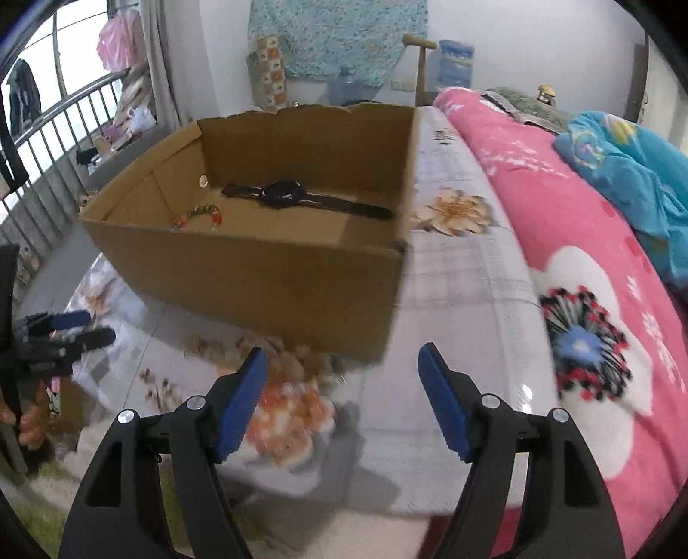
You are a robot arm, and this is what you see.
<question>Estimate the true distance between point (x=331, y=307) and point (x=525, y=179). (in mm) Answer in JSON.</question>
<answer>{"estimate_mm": 343}</answer>
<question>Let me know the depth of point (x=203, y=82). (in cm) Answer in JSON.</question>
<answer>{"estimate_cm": 122.6}</answer>
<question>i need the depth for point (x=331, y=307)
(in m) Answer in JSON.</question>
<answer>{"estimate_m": 0.143}</answer>
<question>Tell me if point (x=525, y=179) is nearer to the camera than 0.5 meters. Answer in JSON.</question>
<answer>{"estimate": true}</answer>
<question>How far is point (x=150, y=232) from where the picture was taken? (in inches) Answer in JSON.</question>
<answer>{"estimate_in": 5.5}</answer>
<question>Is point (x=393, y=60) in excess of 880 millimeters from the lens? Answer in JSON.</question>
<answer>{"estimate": true}</answer>
